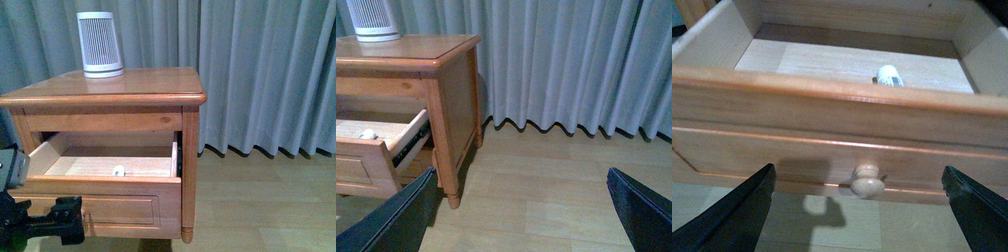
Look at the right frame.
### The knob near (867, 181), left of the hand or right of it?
right

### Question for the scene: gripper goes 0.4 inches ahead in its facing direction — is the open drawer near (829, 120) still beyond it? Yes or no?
Yes

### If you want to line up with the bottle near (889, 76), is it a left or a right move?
right

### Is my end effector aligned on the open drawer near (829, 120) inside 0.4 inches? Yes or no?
No

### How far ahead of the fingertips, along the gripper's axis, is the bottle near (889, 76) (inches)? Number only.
7

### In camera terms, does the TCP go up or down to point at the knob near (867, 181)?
down

